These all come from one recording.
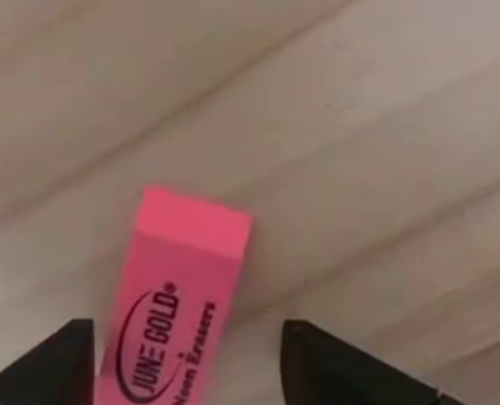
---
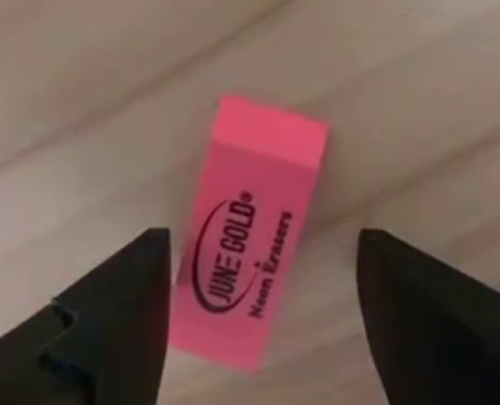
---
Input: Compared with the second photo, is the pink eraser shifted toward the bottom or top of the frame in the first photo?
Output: Bottom.
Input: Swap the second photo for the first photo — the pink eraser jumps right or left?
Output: Left.
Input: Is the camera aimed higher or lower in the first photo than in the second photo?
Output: Higher.
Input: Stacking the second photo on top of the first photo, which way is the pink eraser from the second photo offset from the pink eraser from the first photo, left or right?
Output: Right.
